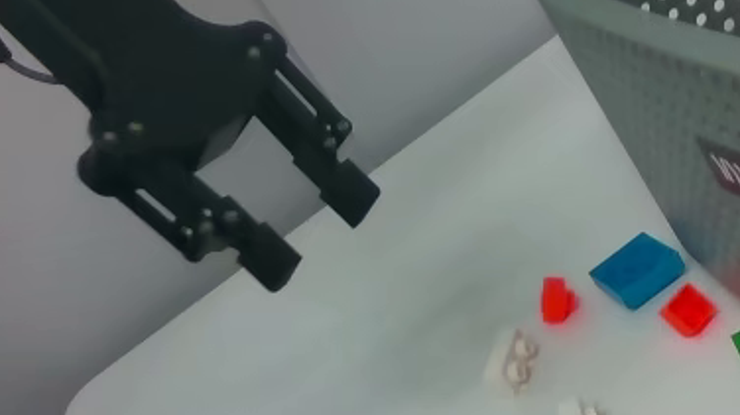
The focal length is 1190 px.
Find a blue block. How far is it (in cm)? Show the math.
Location: (646, 264)
Edges: (609, 294), (668, 248)
Size in pixels = √((668 - 609)² + (294 - 248)²) = 75 px
True size ≈ 3.3 cm
Depth = focal length · true size / size in pixels = 1190 · 3.3 / 75 = 52.4 cm
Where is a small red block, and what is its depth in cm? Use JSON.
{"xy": [689, 311], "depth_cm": 49.2}
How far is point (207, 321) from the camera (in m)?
0.779
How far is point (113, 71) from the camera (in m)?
0.411
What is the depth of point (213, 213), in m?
0.422
